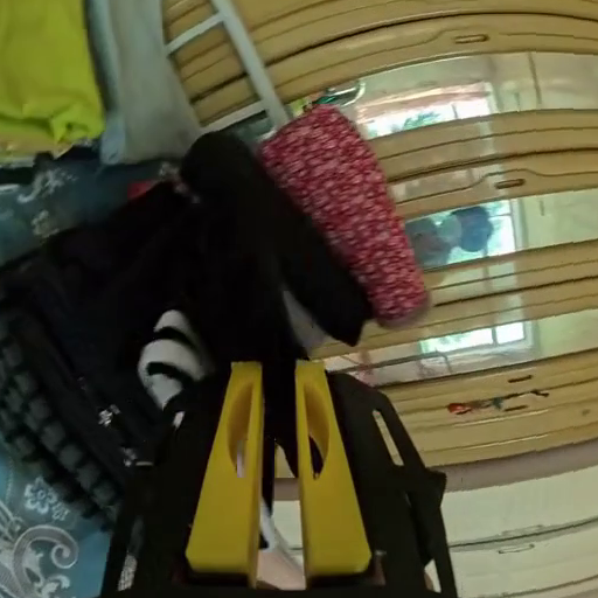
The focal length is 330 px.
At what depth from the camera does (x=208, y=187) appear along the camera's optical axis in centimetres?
61.2

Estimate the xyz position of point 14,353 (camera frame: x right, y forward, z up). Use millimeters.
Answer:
(-294, 258, -39)

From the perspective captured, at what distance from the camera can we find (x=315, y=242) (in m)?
0.70

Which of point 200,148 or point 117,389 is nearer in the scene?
point 117,389

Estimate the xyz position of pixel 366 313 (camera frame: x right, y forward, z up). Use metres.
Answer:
(0.154, 0.746, -0.030)

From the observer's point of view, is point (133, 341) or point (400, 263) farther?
point (400, 263)

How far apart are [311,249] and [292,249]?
1.62 inches

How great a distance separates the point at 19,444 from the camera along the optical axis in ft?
0.91

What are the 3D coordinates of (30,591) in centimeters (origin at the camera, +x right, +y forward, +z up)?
(-34.9, 20.9, -34.8)

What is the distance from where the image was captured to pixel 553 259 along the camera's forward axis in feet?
3.14

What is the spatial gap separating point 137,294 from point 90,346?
2.65 inches

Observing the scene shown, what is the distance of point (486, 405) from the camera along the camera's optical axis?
4.121 ft

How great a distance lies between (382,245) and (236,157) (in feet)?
1.12

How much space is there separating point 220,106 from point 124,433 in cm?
103.8

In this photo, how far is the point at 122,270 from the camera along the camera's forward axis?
0.978 ft

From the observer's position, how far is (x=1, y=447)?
0.27 m

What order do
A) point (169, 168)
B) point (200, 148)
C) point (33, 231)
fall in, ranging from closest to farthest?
point (33, 231)
point (200, 148)
point (169, 168)

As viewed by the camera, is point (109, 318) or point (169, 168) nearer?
point (109, 318)

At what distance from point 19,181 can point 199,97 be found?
764 millimetres

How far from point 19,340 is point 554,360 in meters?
1.57

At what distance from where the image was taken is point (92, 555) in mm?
320

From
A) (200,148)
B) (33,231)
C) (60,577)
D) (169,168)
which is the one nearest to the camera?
(60,577)

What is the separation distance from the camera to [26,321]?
0.846ft
